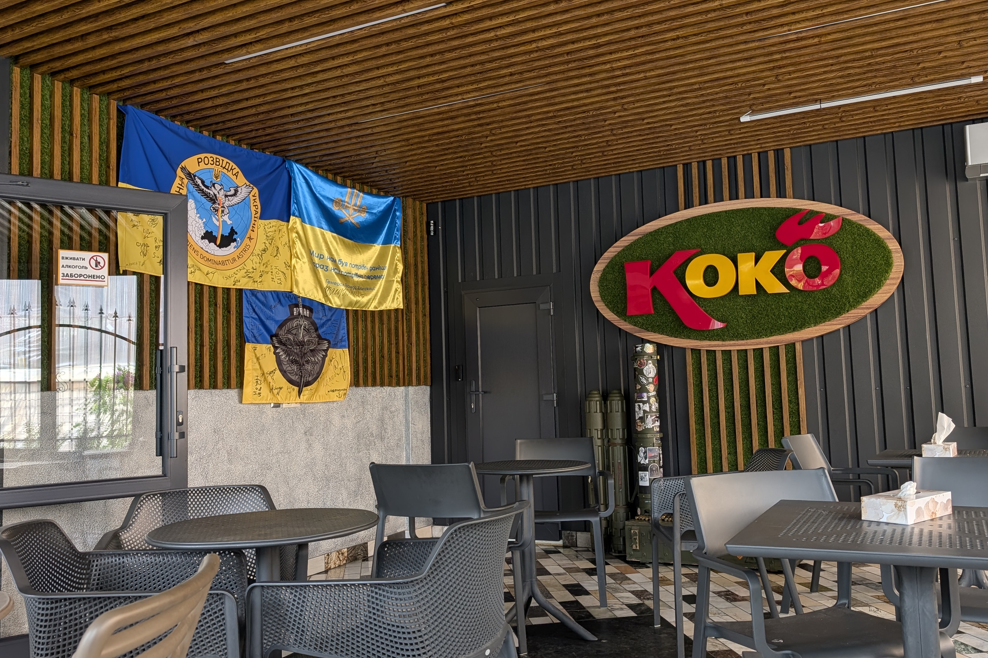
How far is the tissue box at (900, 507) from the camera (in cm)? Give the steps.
Edge pixels: (861, 508), (951, 507)
Physical size ≈ 21.8 cm
Size in pixels = √((951 - 861)² + (508 - 507)²) = 90 px
Focal length ≈ 830 px
Depth = focal length · physical size / size in pixels = 830 · 21.8 / 90 = 201.0 cm
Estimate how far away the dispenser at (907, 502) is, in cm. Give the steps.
Edge pixels: (861, 503), (951, 503)
Physical size ≈ 21.9 cm
Size in pixels = 951 - 861 = 90 px
Depth = focal length · physical size / size in pixels = 830 · 21.9 / 90 = 202.0 cm
